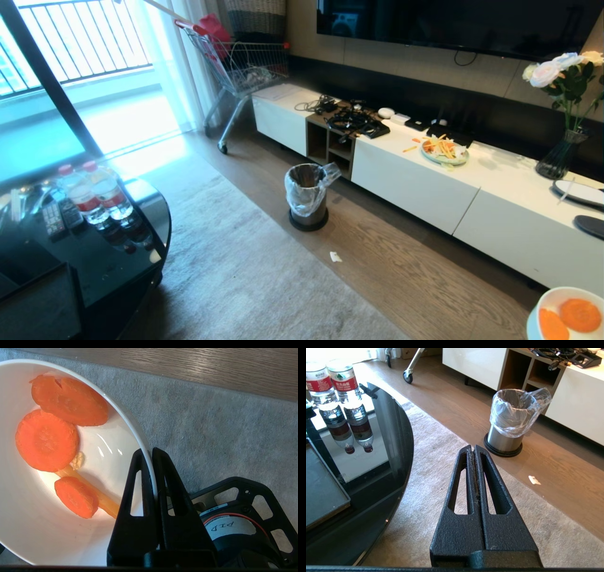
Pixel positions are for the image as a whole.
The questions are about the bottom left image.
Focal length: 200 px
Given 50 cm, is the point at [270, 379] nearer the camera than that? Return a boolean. false
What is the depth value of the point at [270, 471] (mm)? roughly 736 mm
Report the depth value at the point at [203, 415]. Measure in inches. roughly 29.1 in
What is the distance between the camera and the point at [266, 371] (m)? roughly 0.681 m
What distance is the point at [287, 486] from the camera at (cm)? roughly 73.5 cm
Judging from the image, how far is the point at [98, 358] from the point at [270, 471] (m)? roughly 0.764 m
